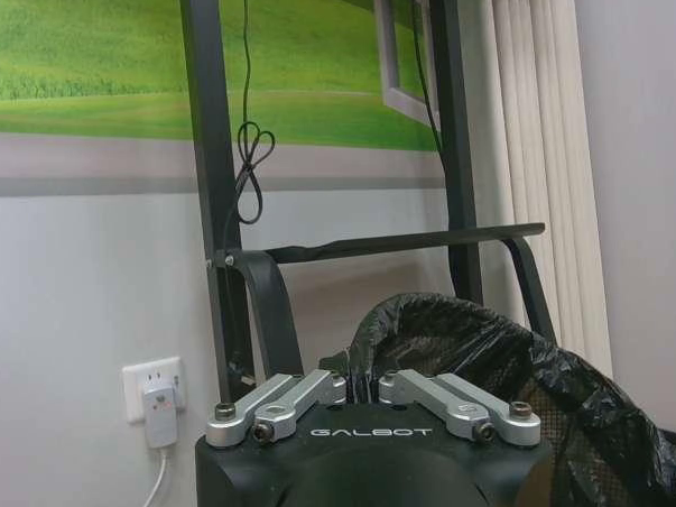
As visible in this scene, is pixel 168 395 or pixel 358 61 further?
pixel 358 61

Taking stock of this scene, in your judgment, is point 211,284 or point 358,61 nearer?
point 211,284

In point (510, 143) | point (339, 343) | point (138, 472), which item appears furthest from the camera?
point (510, 143)

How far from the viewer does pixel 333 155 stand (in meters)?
0.871

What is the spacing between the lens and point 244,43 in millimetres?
777

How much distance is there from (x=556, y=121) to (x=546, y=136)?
0.176ft

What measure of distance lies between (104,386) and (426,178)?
2.477 feet

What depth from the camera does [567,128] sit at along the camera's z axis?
106.9 cm

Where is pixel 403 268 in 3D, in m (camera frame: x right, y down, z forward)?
(0.140, 0.033, 0.957)

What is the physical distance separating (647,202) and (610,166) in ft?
0.409

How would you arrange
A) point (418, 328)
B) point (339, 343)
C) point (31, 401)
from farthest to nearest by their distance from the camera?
point (339, 343)
point (31, 401)
point (418, 328)

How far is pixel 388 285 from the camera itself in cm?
93.3

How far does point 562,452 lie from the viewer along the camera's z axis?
0.284 m

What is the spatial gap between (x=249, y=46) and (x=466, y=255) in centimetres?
57.1

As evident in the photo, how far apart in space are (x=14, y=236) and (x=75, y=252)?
7.5 cm

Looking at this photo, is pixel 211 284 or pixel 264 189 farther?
pixel 264 189

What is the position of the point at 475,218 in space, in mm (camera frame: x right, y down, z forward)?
(283, -72, 912)

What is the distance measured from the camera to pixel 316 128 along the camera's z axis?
85.2 cm

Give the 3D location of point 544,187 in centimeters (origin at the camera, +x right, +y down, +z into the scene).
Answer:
(47.0, -14.9, 101.1)

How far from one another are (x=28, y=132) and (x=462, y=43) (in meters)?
0.857

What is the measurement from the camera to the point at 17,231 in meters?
0.584

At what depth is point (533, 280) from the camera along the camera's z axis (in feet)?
2.605

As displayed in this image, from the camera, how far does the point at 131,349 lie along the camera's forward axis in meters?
0.655
